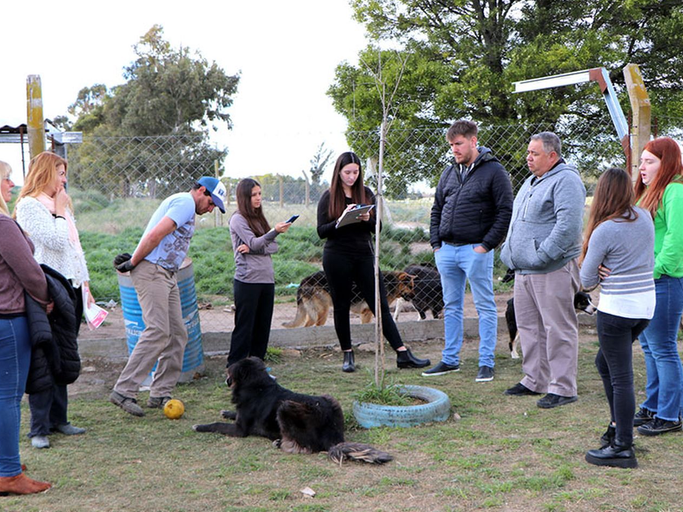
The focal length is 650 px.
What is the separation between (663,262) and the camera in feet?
12.1

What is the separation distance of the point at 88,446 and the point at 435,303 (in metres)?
4.31

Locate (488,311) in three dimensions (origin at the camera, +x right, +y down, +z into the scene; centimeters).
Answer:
(117, 44, 523)

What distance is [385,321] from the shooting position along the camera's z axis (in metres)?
5.48

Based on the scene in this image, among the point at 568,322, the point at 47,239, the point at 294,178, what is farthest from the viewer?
the point at 294,178

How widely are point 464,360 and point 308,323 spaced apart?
1.64 m

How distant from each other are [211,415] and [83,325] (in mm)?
3275

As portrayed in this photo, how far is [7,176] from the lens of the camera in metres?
3.15

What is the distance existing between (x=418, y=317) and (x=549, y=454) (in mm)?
4314

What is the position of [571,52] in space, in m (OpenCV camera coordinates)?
(4.31, -3.83, 12.30)

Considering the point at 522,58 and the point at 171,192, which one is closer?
the point at 171,192

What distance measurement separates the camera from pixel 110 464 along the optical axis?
356cm

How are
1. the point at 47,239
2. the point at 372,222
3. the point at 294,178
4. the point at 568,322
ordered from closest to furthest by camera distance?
the point at 47,239
the point at 568,322
the point at 372,222
the point at 294,178

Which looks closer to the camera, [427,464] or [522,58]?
[427,464]

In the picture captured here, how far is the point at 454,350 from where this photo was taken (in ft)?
17.8

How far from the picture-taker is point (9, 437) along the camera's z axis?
3.12 m

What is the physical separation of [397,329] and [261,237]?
148 centimetres

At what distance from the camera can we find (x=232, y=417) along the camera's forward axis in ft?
14.1

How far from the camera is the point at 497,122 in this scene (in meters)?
12.9

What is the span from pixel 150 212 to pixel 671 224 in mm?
8242

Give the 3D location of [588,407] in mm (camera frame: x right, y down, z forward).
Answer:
(1650, 1011, 4397)

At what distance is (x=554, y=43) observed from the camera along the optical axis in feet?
41.6

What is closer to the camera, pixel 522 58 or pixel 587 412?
pixel 587 412
